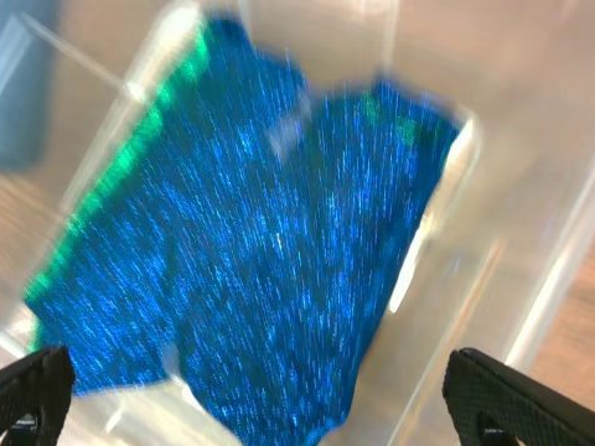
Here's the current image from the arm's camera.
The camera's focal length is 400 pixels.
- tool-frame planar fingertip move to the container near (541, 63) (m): 0.18 to the right, 0.06 up
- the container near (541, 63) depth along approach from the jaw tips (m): 0.20
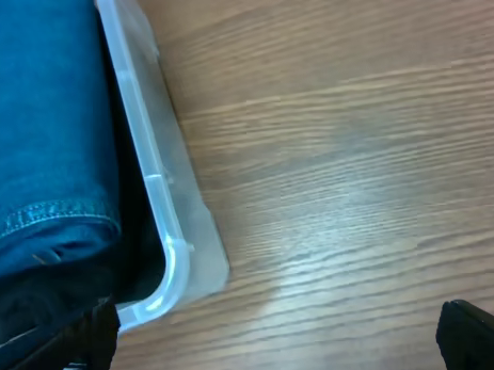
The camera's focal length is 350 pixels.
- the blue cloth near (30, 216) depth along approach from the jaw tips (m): 0.10
